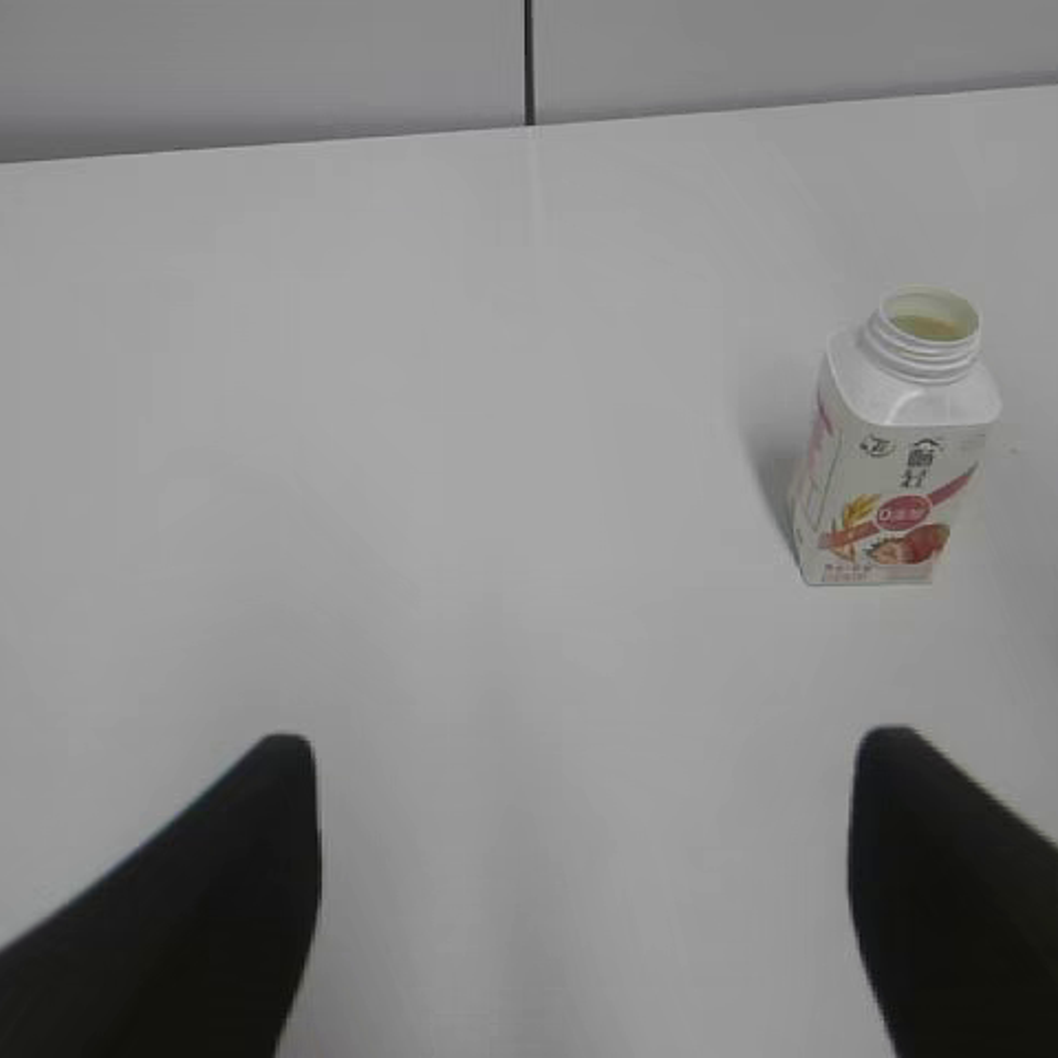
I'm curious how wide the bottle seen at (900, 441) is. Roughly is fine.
60 mm
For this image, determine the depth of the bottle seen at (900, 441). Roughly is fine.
367 mm
